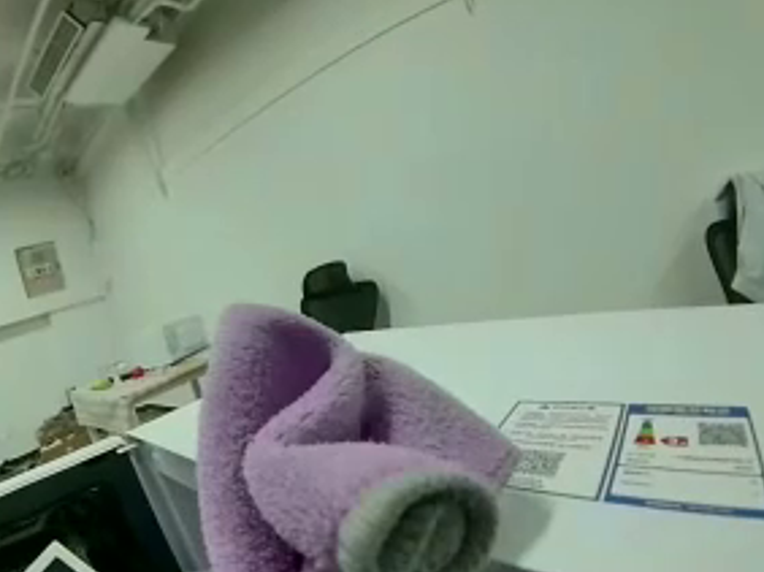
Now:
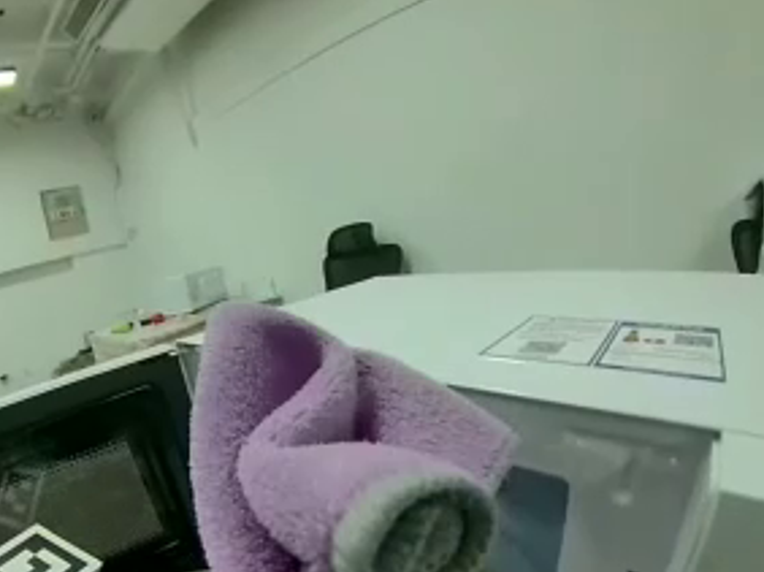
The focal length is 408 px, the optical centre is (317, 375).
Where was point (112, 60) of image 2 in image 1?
[79, 115]
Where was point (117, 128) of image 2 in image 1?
[88, 183]
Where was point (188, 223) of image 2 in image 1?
[163, 273]
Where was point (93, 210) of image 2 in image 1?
[69, 265]
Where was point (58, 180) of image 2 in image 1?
[32, 236]
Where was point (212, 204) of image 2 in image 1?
[186, 253]
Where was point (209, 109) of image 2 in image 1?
[177, 159]
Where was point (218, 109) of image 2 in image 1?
[185, 159]
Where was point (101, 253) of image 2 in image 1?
[79, 308]
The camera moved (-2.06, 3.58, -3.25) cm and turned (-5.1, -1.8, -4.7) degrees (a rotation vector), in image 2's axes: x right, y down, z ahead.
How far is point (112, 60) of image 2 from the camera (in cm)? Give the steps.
Match in image 1: (79, 115)
Lens distortion: too large to triangulate
Estimated depth ≈ 313.7 cm
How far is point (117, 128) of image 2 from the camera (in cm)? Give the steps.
Match in image 1: (88, 183)
Lens distortion: too large to triangulate
Estimated depth ≈ 387.7 cm
